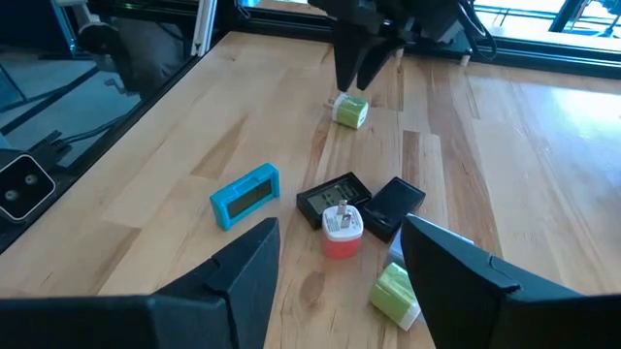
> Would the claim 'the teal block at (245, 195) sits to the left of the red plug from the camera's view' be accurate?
yes
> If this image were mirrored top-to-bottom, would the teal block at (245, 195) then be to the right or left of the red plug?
left
